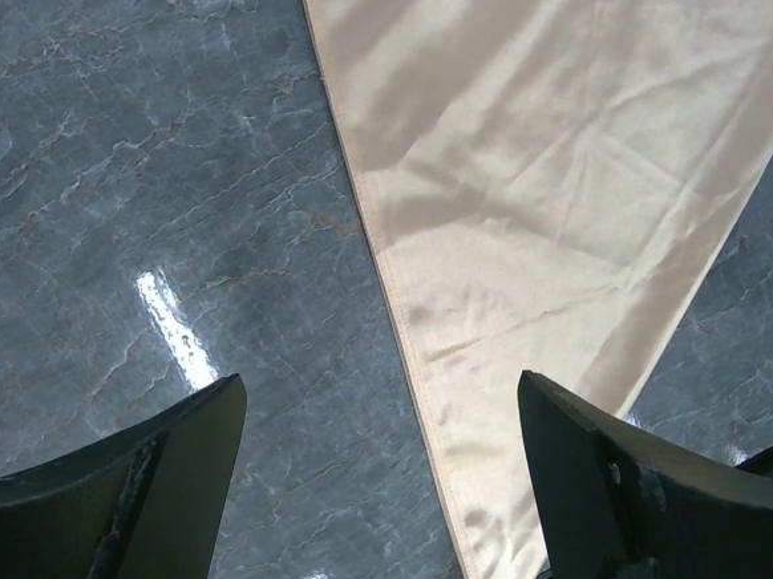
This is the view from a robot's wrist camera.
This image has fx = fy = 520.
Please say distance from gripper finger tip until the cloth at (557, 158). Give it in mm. 239mm
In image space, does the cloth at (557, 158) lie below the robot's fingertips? no
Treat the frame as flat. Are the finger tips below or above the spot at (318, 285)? below
